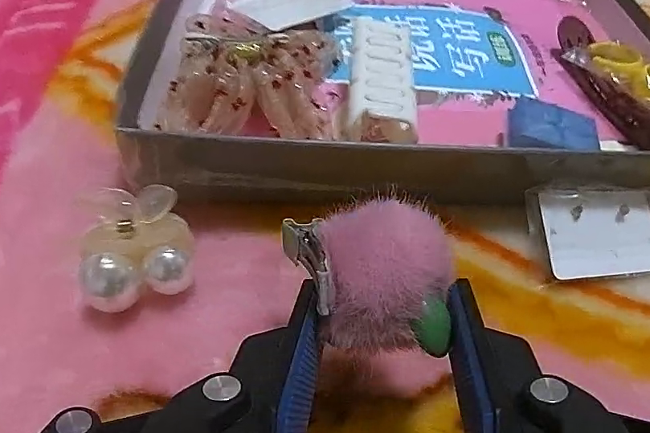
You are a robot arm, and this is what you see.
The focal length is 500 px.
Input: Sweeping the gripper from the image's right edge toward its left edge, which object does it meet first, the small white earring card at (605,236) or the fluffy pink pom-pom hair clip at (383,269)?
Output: the small white earring card
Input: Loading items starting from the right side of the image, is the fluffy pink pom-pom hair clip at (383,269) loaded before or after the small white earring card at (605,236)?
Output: after
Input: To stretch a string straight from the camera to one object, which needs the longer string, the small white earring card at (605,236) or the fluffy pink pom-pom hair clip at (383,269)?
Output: the small white earring card
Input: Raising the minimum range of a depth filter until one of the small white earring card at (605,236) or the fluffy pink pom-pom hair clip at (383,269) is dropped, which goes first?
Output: the fluffy pink pom-pom hair clip
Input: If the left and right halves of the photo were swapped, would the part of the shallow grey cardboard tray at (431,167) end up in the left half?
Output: yes
